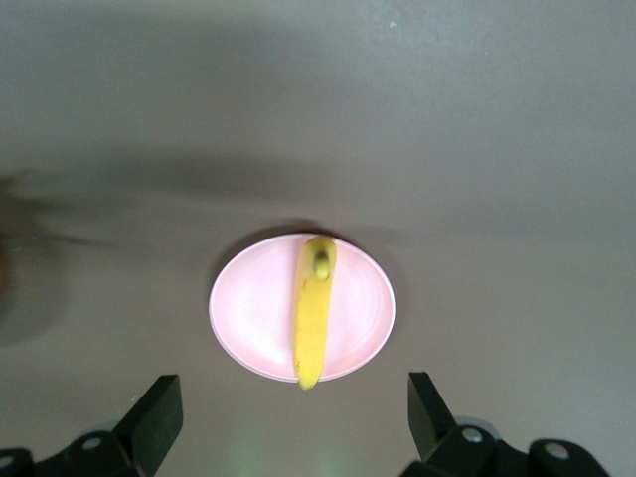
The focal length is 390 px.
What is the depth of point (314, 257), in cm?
33.8
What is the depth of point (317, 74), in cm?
32.0
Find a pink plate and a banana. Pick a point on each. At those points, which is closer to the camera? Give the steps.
Pink plate: at (252, 290), depth ≈ 40.9 cm
Banana: at (316, 257), depth ≈ 33.5 cm
Compare the depths: 33.5 < 40.9
Closer: banana
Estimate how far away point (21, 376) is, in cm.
48.0
